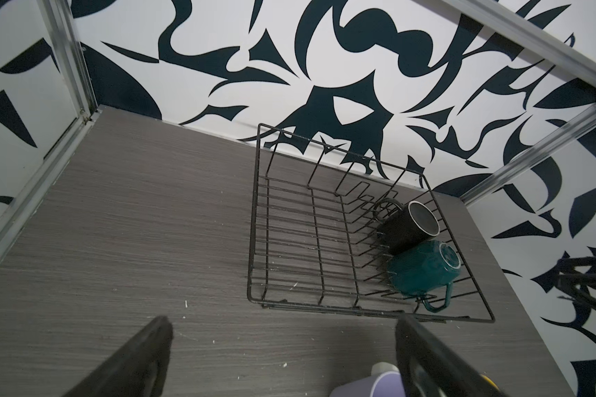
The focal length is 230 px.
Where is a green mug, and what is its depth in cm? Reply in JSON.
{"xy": [423, 270], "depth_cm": 42.8}
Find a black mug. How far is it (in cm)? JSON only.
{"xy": [409, 226], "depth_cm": 47.9}
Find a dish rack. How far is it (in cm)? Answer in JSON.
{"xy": [319, 256], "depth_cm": 47.7}
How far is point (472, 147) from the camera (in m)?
0.713
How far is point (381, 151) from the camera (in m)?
0.687
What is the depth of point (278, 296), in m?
0.405
